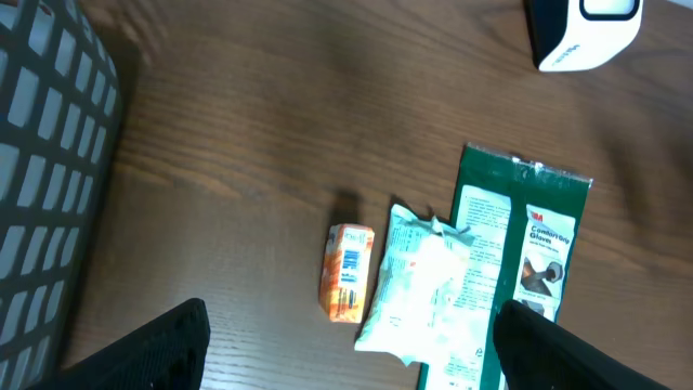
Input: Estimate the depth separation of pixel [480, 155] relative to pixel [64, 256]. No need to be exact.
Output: Pixel [480, 155] sits 13 centimetres further back.
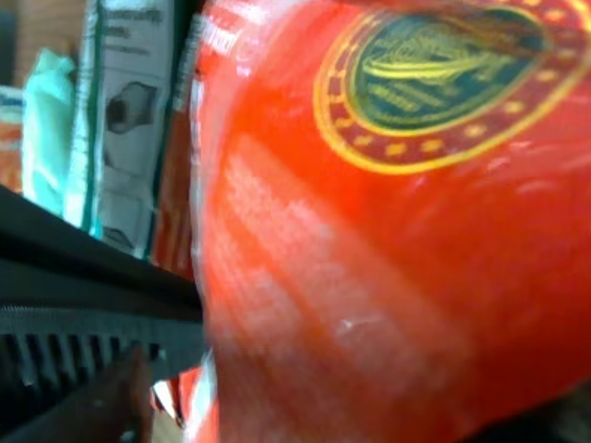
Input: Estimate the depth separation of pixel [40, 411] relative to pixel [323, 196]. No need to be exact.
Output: Pixel [40, 411] sits 3 centimetres further back.
